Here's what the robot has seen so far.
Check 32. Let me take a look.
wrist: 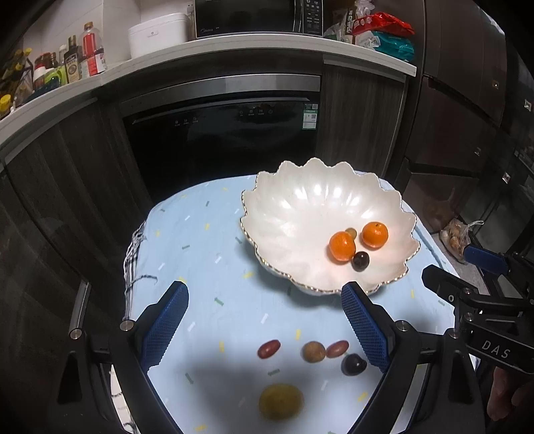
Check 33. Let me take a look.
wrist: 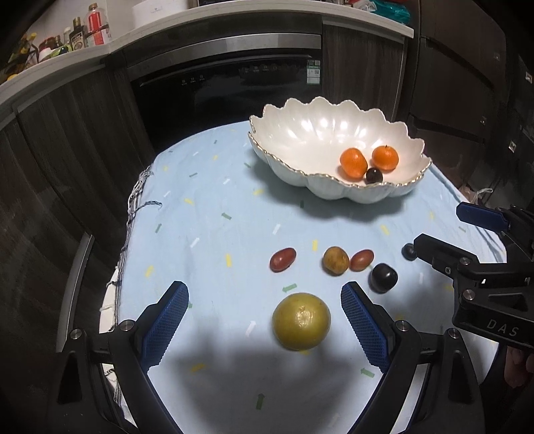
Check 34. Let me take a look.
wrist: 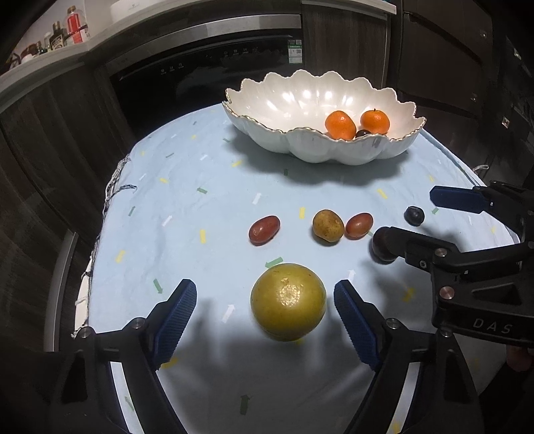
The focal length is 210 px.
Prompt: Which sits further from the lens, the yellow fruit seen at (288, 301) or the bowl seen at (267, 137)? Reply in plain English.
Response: Between the bowl seen at (267, 137) and the yellow fruit seen at (288, 301), the one lying at greater depth is the bowl.

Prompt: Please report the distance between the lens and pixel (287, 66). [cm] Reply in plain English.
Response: Looking through the camera, pixel (287, 66) is about 47.6 cm away.

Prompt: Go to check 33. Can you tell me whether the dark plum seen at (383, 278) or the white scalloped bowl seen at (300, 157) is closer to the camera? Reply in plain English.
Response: Of the dark plum seen at (383, 278) and the white scalloped bowl seen at (300, 157), the camera is closer to the dark plum.

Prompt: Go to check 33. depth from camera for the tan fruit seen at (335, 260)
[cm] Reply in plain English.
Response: The camera sees the tan fruit seen at (335, 260) at a depth of 18.4 cm.

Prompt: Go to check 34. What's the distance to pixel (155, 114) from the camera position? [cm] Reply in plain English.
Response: The estimated depth of pixel (155, 114) from the camera is 51.2 cm.

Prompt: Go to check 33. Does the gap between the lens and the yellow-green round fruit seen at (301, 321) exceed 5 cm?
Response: Yes.

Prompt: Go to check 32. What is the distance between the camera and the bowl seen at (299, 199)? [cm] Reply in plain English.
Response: The distance from the camera to the bowl seen at (299, 199) is 38.4 cm.

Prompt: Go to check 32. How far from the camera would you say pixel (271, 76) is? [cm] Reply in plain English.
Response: Measured from the camera, pixel (271, 76) is 43.9 cm away.

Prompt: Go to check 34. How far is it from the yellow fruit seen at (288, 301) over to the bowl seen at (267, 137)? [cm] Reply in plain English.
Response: Going straight from the yellow fruit seen at (288, 301) to the bowl seen at (267, 137) covers 15.6 cm.

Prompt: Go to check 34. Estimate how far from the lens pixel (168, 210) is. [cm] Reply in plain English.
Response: Looking through the camera, pixel (168, 210) is about 20.9 cm away.

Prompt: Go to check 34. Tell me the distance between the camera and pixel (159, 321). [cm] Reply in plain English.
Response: The distance between the lens and pixel (159, 321) is 6.9 cm.

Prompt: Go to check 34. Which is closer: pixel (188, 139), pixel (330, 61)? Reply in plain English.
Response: In the depth comparison of pixel (188, 139) and pixel (330, 61), the closer one is pixel (188, 139).

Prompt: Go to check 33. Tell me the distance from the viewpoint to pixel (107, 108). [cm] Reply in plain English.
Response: The distance from the camera to pixel (107, 108) comes out to 37.5 cm.

